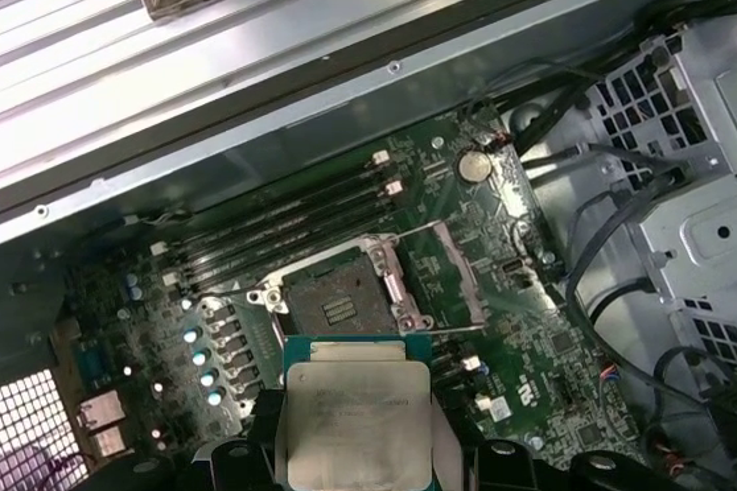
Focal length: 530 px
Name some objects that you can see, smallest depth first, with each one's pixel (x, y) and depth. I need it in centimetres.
- silver metal round part: [600, 462], 10.8 cm
- silver metal round part: [501, 448], 11.4 cm
- black cable: [634, 157], 31.9 cm
- silver metal round part: [474, 166], 33.0 cm
- black cable: [643, 284], 33.0 cm
- green motherboard: [171, 320], 33.1 cm
- silver metal round part: [521, 118], 35.2 cm

